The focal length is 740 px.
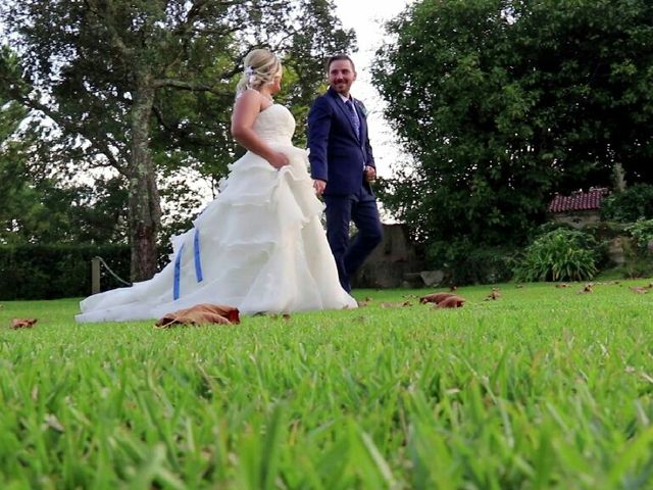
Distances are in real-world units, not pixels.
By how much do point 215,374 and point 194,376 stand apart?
0.18ft

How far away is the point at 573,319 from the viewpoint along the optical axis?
312 cm

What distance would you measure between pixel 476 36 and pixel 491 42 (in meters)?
0.54

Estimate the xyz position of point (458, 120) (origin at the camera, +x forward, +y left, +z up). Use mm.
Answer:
(16625, -2988, 2803)

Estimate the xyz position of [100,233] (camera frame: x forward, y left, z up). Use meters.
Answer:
(42.81, 13.16, 0.68)

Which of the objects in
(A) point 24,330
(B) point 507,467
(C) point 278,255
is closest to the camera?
(B) point 507,467

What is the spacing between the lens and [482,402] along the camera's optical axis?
3.62 feet

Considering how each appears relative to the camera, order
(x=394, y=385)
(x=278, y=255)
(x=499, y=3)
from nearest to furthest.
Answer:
1. (x=394, y=385)
2. (x=278, y=255)
3. (x=499, y=3)

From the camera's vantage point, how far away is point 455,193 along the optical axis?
1658cm

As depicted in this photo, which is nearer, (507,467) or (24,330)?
(507,467)

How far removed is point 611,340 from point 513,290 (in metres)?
8.87

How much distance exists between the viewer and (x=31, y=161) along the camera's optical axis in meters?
22.2

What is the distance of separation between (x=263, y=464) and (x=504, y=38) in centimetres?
1722

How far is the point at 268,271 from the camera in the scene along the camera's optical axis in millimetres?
6047

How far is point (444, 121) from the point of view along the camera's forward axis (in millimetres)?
16547

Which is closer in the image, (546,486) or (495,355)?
(546,486)

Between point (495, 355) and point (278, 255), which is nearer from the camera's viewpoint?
point (495, 355)

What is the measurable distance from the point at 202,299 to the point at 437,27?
1305 centimetres

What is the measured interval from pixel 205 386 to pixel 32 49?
65.3 ft

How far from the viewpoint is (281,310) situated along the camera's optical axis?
5730 mm

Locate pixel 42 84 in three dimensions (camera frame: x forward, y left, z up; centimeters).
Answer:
(1966, 760, 430)

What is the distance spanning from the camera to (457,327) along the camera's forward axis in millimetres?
2787

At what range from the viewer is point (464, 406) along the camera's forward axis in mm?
1154
